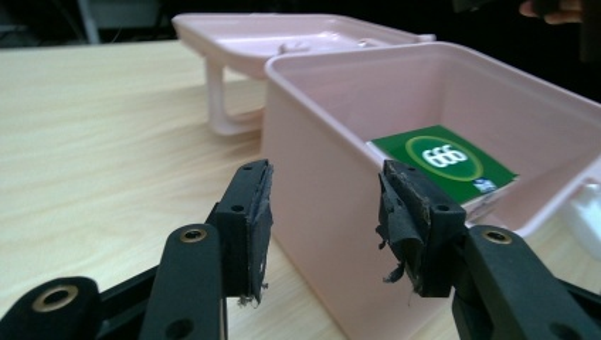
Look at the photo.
The surface at 404,257 is how far from the camera? Report lengths in cm. Round it. Digits only.
=> 8
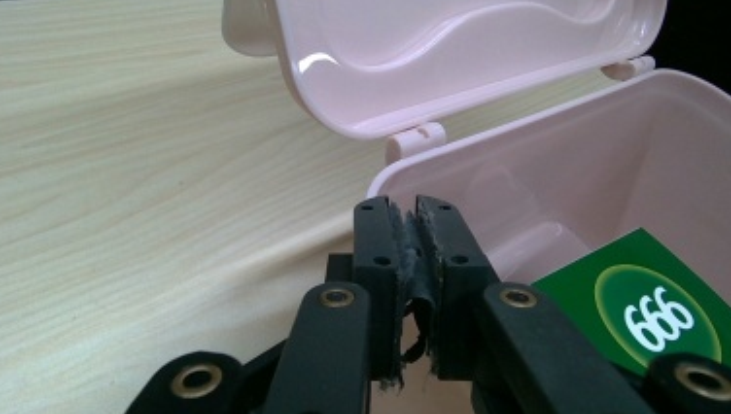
The surface at 681,370 is how far from the camera? Report lengths in cm. Round it. Digits only.
=> 6
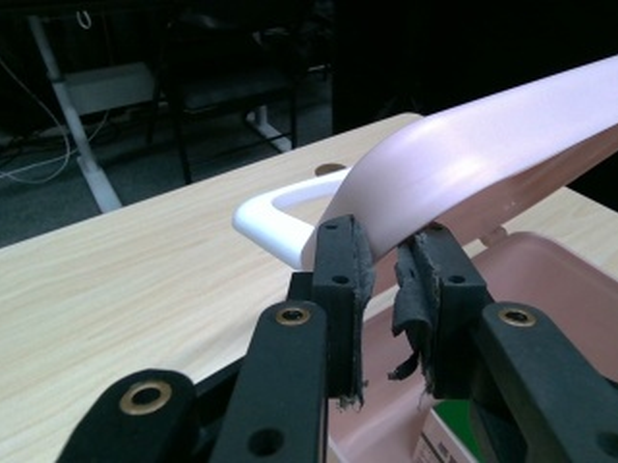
The surface at 170,26 is how far from the camera? Report lengths in cm. Round it. Digits only.
=> 117
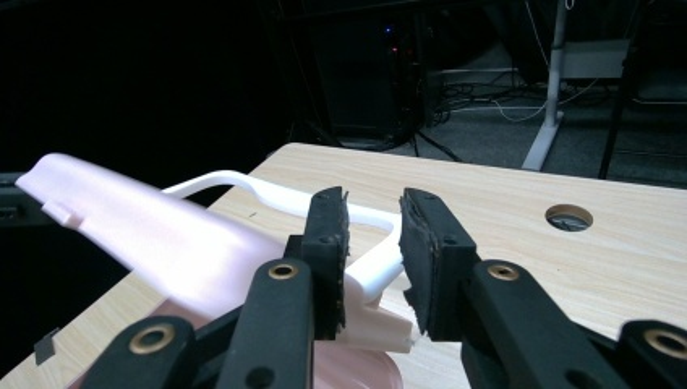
The surface at 305,89 is how far from the camera? Report lengths in cm. Round it. Digits only.
=> 158
